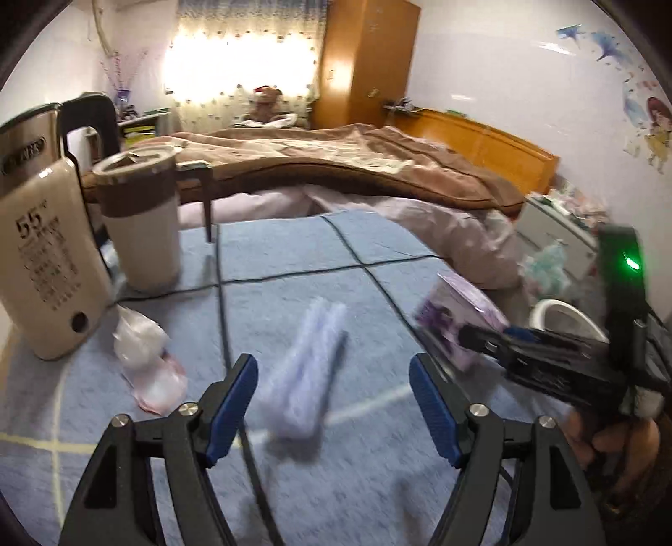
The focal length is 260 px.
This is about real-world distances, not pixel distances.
- what is distance between pixel column 468, row 332 and pixel column 208, row 159
- 76.5cm.
- Compared to the pale blue foam wrap at column 307, row 370, how much farther from the lens is pixel column 491, row 368?
- 3.7cm.
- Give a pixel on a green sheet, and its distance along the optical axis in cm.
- Not in view.
- Give the 3D distance separating pixel column 258, row 288 and pixel column 520, row 140.
- 157.2cm.
